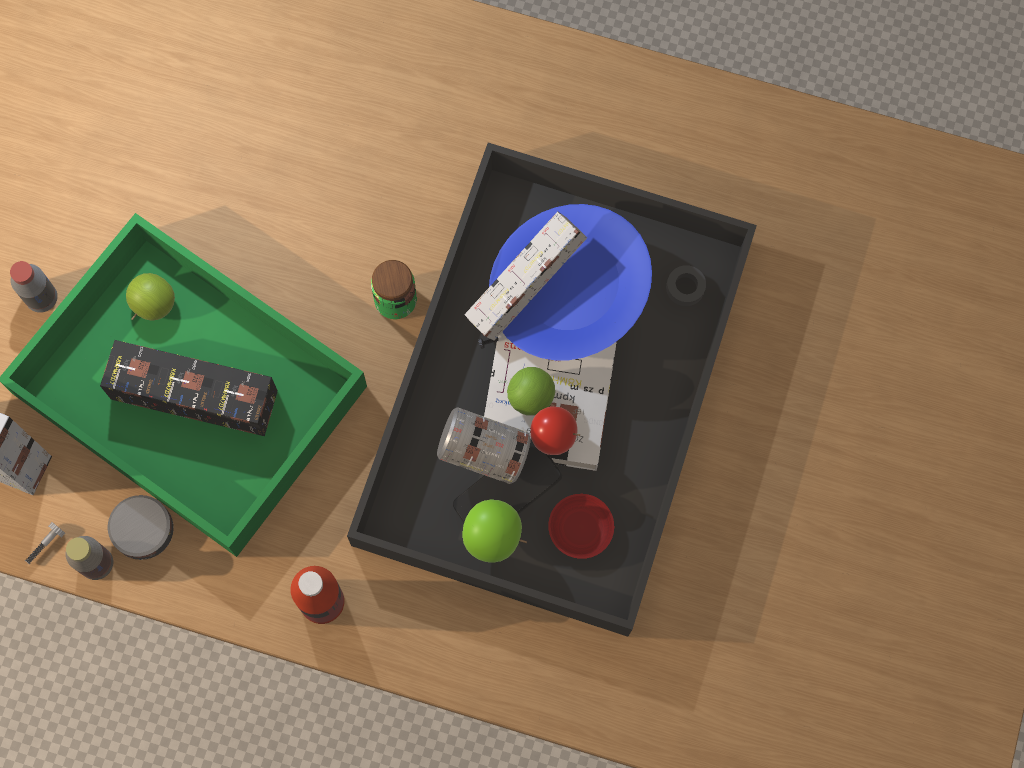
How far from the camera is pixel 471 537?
2282mm

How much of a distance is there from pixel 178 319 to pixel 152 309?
2.38 inches

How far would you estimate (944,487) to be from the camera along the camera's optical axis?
240.8 cm

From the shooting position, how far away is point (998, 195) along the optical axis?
252.6cm

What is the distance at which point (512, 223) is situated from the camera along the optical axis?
250.1 cm

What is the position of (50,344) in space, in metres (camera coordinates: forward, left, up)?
(2.410, 0.646, 0.055)

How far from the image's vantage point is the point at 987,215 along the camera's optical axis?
2.518 m

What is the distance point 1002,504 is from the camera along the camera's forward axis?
2.402 metres

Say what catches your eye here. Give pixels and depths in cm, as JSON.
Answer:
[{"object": "can", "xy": [140, 527], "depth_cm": 234.2}, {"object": "bottle", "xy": [317, 594], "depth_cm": 221.3}]

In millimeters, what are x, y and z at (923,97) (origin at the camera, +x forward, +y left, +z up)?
(3528, -844, 587)

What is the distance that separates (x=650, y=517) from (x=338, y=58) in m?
0.830

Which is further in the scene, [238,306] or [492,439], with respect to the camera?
[238,306]

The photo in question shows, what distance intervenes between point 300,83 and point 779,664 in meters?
1.093

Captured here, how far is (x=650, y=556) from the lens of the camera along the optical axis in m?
2.300

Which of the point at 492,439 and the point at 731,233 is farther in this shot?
the point at 731,233

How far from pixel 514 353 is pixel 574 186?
267 mm

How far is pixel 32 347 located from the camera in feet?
7.766
